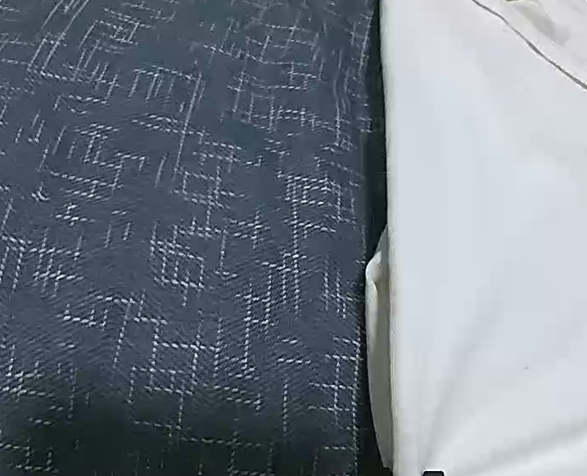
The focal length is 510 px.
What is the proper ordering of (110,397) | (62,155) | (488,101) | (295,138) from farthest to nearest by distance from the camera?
(488,101) → (295,138) → (62,155) → (110,397)

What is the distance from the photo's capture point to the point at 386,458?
0.122 meters

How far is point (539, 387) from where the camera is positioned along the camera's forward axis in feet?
0.482

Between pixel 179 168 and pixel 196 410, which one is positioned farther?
pixel 179 168

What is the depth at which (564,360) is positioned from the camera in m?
0.154

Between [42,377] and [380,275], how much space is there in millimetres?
96

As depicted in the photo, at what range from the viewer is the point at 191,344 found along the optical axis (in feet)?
0.415

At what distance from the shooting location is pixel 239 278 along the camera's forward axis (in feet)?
0.453

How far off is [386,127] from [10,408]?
0.137 m

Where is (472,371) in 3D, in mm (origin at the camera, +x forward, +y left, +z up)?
(140, -53, -39)

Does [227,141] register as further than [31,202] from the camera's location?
Yes

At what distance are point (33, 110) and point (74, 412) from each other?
89 mm

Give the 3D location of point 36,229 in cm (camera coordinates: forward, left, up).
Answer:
(12.5, 7.0, 0.6)

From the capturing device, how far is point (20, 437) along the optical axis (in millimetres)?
104

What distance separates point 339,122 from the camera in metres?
0.169

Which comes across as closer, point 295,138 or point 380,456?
point 380,456

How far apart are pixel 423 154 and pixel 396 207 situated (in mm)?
26

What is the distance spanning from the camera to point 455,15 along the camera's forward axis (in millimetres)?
204

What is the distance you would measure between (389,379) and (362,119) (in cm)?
9.0

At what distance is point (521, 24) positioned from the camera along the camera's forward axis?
223mm

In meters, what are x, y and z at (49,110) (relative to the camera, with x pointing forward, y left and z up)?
(0.139, 0.075, 0.042)

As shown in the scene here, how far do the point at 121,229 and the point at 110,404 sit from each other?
0.046 meters

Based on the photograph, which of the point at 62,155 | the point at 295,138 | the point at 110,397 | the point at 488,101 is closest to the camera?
the point at 110,397
